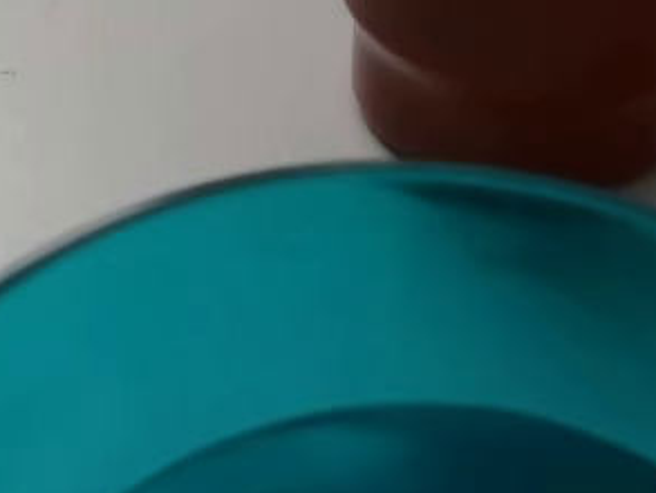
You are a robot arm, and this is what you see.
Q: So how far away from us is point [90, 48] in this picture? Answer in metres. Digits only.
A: 0.302
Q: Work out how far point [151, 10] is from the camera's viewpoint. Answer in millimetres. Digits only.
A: 313
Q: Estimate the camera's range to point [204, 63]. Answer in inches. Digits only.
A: 11.8
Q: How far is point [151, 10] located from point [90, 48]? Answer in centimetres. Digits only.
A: 2.0
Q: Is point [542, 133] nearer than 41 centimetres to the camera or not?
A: yep
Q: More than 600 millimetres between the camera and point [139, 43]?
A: nope
